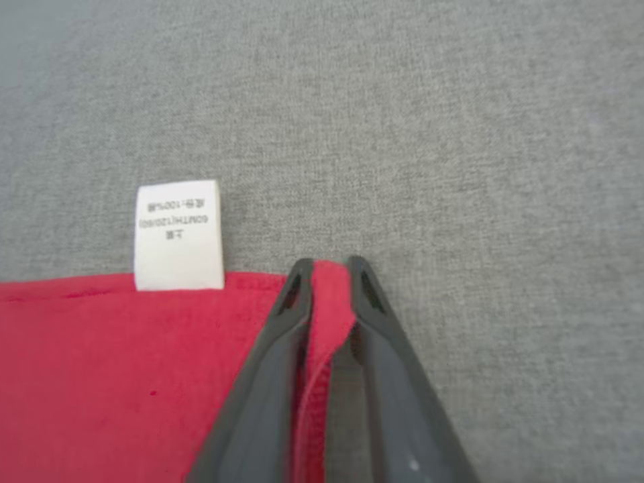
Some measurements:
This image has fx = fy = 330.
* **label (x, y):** 179,234
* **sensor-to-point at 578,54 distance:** 10.7 cm
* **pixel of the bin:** no bin in this image
